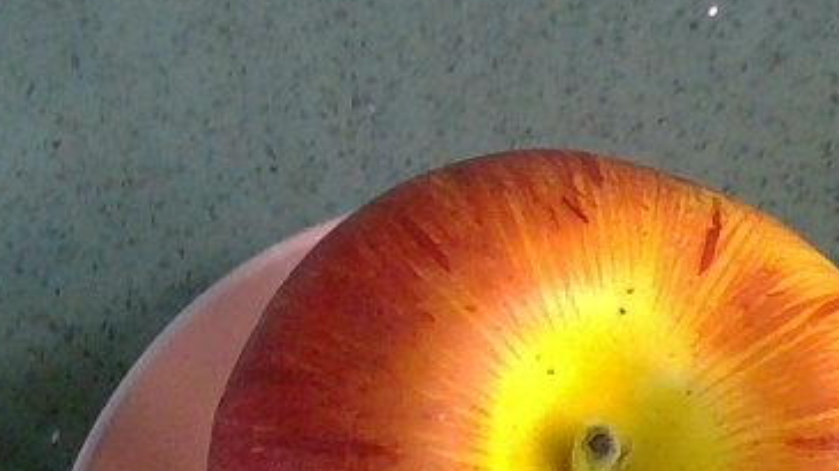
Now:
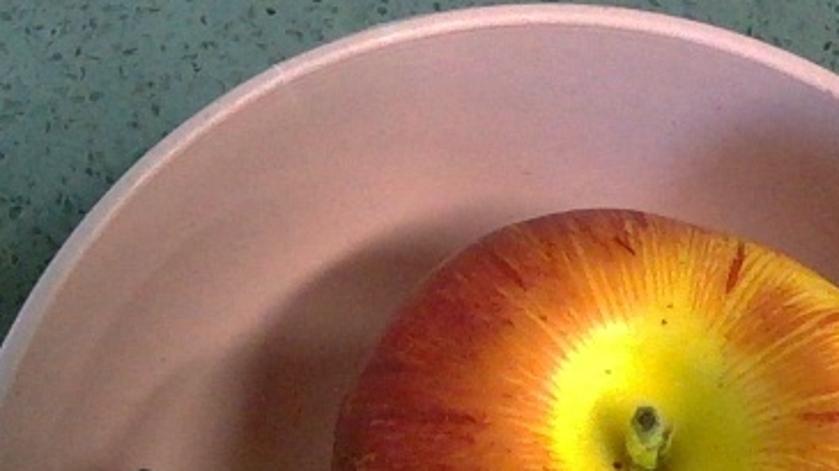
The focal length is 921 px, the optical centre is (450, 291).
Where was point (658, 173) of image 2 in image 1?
hidden
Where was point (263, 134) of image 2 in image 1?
[263, 292]
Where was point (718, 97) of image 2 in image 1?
hidden
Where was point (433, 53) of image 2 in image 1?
hidden
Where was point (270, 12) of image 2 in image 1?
[275, 166]
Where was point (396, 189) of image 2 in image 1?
hidden
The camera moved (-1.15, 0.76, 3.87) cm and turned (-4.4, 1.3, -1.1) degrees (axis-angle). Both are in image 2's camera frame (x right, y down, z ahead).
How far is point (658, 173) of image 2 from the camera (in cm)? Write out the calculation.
Match in image 1: hidden, so can't triangulate
Depth by eye ≈ 13.9 cm
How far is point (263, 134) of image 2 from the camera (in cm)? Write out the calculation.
Match in image 1: (263, 292)
Lens distortion: small
With the camera's turn undone = (263, 292) rotated by (4.4, -1.3, 1.1) degrees = (241, 217)
Parallax in y = 217 - 134 = 83 px
Pixels from centre = 217 - 291 = -74 px
Depth = (focal length * move down - pixels from centre * move ahead) / parallax = (921 * 0.76 - (-74) * 3.87) / 83 = (699.96 - (-286.38)) / 83 = 986.34 / 83 = 11.9 cm
